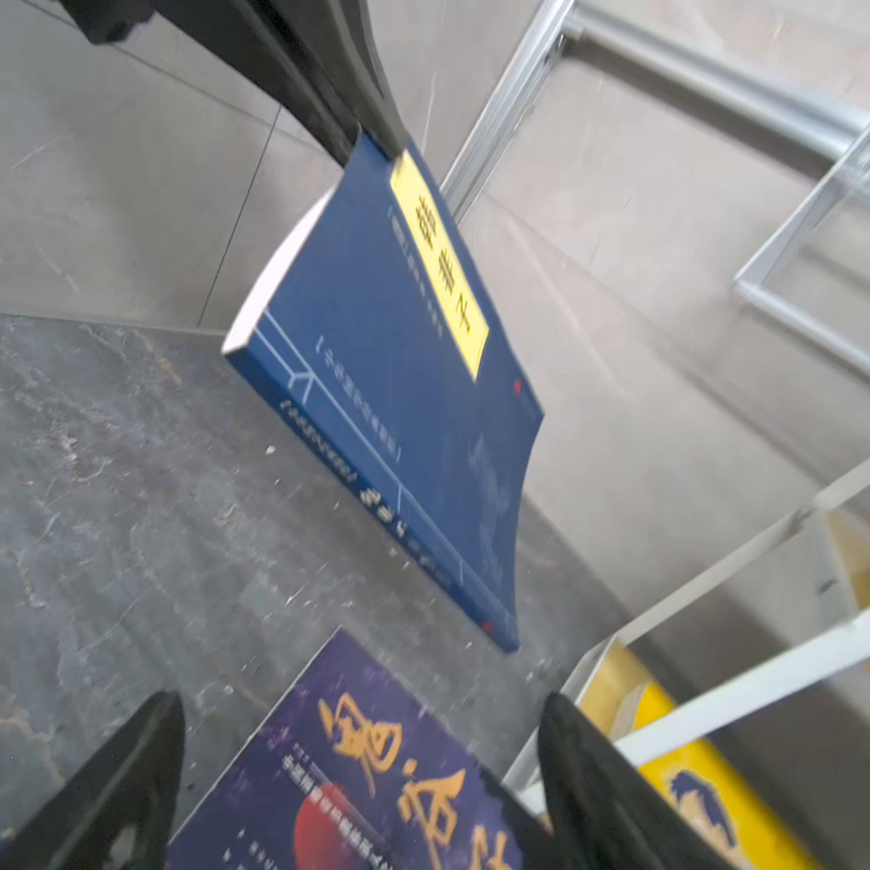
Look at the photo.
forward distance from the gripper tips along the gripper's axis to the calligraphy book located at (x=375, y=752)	8.9 centimetres
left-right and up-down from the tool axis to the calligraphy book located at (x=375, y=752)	0.4 centimetres right, 15.2 centimetres down
